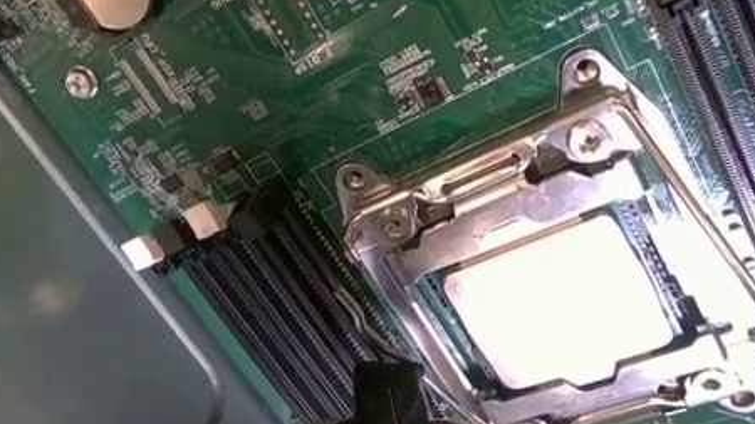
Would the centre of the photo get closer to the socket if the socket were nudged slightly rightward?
No.
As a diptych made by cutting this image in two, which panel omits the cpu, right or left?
Left.
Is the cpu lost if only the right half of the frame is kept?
No.
